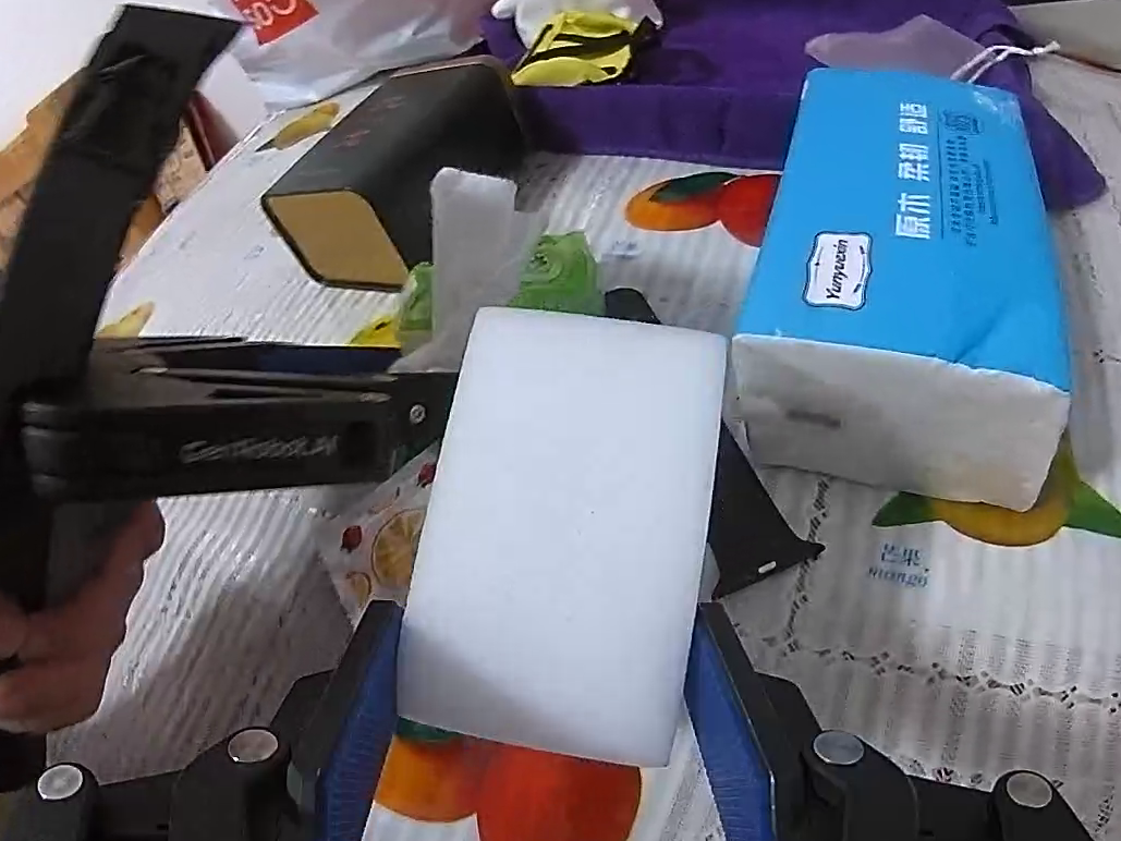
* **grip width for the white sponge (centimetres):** 5.3
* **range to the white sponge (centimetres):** 11.8
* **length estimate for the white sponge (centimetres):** 8.2
